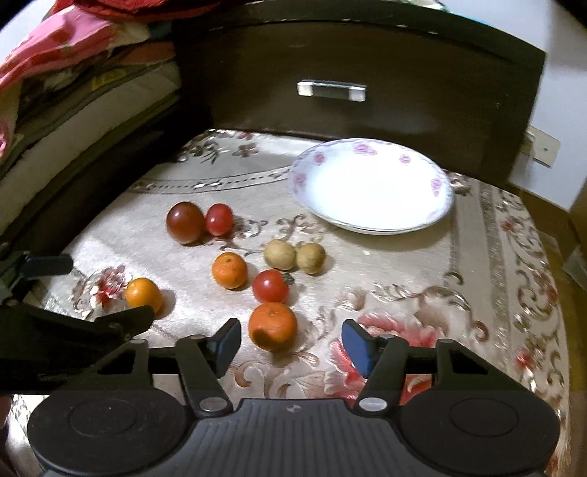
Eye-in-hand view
Given the dark tomato seen at 185,222 and the red tomato seen at 270,285, return the one farther from the camera.
dark tomato
What depth does the camera see the empty white flowered plate seen at 437,213 at in m?
0.234
Find the real distance, not the image one, between the dark tomato seen at 185,222 and the empty white flowered plate seen at 437,213. Give it in m.
0.242
Does the point at 270,320 sit beyond the 0.4 m mark from the camera? Yes or no?
no
Order the point at 406,360 and the point at 438,284 by distance to the camera: which is closest?
point at 406,360
How far off is the point at 174,203 from whoever took this picture in m?
0.312
How big is the depth gap between the point at 219,150 and the point at 88,273 in m?
0.156
